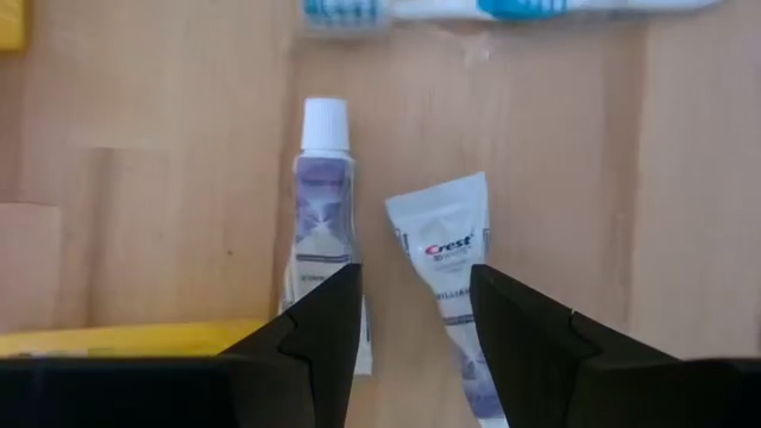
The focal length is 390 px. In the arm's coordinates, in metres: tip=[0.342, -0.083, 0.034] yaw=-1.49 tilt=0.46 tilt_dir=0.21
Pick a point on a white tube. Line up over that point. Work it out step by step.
White tube: pixel (440, 214)
Spot straight below the gripper: (417, 279)
Offset right in the image ≈ 0.009 m
Offset up in the image ≈ 0.022 m
Image right, in the arm's axes = (cos(yaw), sin(yaw)) = (cos(-1.49), sin(-1.49)) = (0.081, -0.997)
Image up, in the arm's axes = (-sin(yaw), cos(yaw)) = (0.997, 0.081)
Move = offset right × image right + offset up × image up = 0.009 × (0.081, -0.997) + 0.022 × (0.997, 0.081) = (0.023, -0.007) m
Goal = tip + move = (0.342, -0.083) + (0.023, -0.007) = (0.365, -0.090) m
Distance to move = √(0.023² + (-0.007)²) = 0.024 m
Lined up already (within 0.02 m)? 0.024 ≥ 0.02, so no
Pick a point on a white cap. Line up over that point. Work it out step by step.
White cap: pixel (326, 123)
Spot straight below the gripper: (417, 279)
Offset right in the image ≈ -0.030 m
Offset up in the image ≈ 0.053 m
Image right, in the arm's axes = (cos(yaw), sin(yaw)) = (cos(-1.49), sin(-1.49)) = (0.081, -0.997)
Image up, in the arm's axes = (-sin(yaw), cos(yaw)) = (0.997, 0.081)
Move = offset right × image right + offset up × image up = -0.030 × (0.081, -0.997) + 0.053 × (0.997, 0.081) = (0.050, 0.034) m
Goal = tip + move = (0.342, -0.083) + (0.050, 0.034) = (0.392, -0.049) m
Distance to move = √(0.050² + 0.034²) = 0.060 m
Lined up already (within 0.02 m)? 0.060 ≥ 0.02, so no
